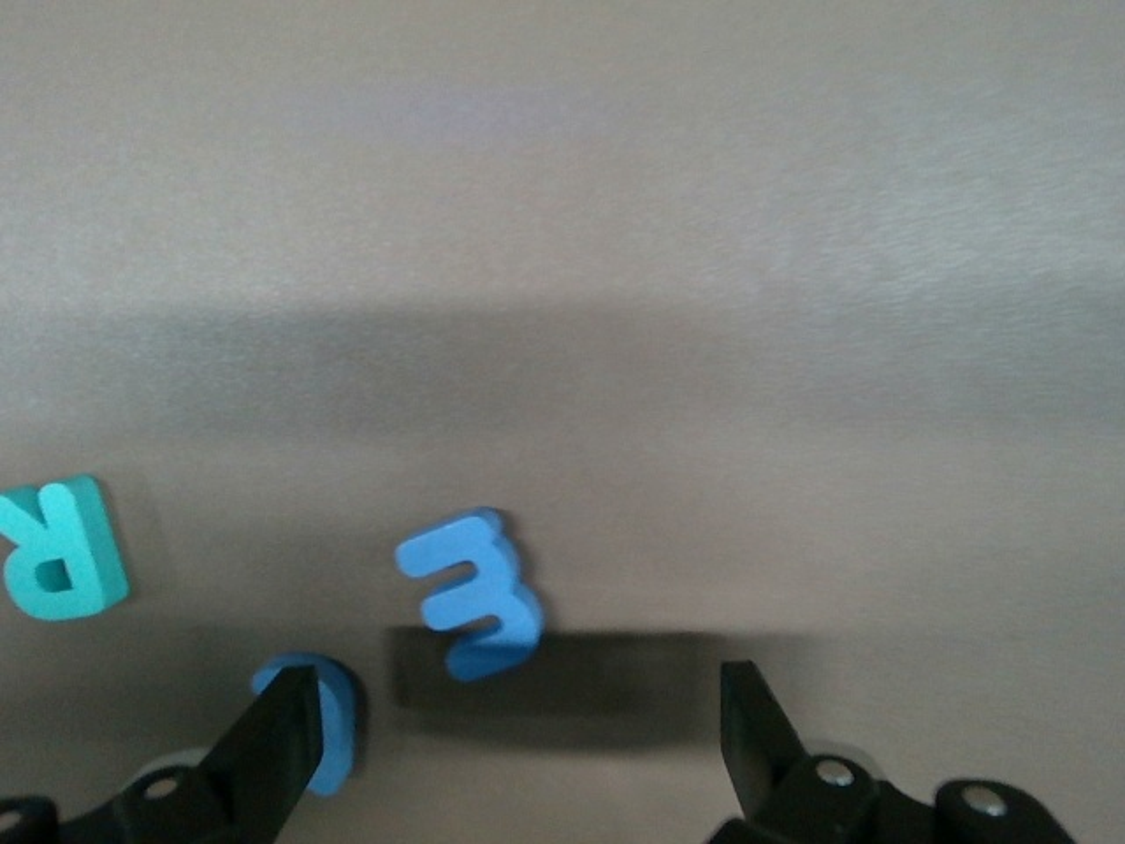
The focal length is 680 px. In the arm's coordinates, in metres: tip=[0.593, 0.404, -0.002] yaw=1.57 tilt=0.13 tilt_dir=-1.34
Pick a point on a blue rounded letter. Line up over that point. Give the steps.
Blue rounded letter: pixel (334, 725)
Where the gripper would land: (522, 670)
Gap right in the image ~ -0.045 m
Gap up in the image ~ -0.014 m
Image right, in the arm's axes = (cos(yaw), sin(yaw)) = (cos(1.57), sin(1.57)) = (0.001, 1.000)
Image up, in the arm's axes = (-sin(yaw), cos(yaw)) = (-1.000, 0.001)
Move = gap right * image right + gap up * image up = -0.045 * (0.001, 1.000) + (-0.014) * (-1.000, 0.001) = (0.014, -0.045) m
New position = tip + move = (0.593, 0.404) + (0.014, -0.045) = (0.607, 0.359) m
Distance to move = sqrt(0.014**2 + (-0.045)**2) = 0.047 m
Lined up before moving (within 0.02 m)? 0.047 >= 0.02, so no
